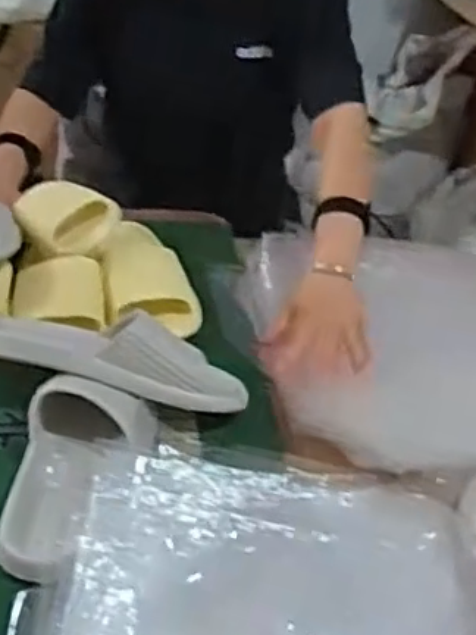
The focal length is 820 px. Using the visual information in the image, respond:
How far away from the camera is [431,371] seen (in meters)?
0.855

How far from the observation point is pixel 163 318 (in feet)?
2.855

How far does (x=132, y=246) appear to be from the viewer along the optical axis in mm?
929

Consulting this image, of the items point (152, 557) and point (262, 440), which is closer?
point (152, 557)

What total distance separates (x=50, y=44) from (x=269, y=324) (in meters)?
0.542

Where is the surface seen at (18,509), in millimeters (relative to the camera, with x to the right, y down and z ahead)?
(-179, 156, 645)

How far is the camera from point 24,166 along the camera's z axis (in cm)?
102.6

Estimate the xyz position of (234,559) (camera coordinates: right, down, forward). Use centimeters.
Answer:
(-0.3, 18.7, 62.4)

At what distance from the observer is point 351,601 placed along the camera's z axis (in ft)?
2.017

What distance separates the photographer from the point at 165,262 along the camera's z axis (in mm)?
931

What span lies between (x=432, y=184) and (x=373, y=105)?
275mm

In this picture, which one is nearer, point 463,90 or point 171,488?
point 171,488

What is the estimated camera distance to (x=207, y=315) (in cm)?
92.3

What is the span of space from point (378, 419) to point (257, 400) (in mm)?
119

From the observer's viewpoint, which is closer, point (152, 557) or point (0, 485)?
point (152, 557)

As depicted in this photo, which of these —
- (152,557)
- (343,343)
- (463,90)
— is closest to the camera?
(152,557)

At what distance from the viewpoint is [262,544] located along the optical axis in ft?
2.107

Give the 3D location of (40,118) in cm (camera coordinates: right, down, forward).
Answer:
(-28.2, -28.3, 115.7)

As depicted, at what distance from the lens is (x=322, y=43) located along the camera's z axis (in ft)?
3.640

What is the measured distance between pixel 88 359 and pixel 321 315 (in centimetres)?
28.4

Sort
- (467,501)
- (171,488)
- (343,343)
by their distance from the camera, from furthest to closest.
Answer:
(343,343) > (467,501) > (171,488)

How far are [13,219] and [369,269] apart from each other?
1.370 ft

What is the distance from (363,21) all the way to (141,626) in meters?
2.278
